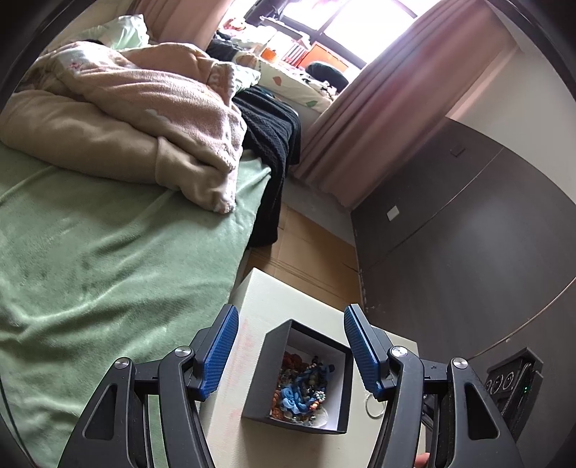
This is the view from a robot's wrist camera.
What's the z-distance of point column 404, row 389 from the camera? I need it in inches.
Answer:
2.1 inches
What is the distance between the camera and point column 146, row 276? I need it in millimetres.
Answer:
216 millimetres
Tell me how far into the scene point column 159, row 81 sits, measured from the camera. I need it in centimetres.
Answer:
25.4 centimetres
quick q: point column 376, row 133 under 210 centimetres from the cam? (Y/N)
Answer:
Y
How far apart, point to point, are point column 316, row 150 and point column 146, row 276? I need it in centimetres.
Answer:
137.3 centimetres
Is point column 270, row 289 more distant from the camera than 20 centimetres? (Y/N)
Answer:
Y
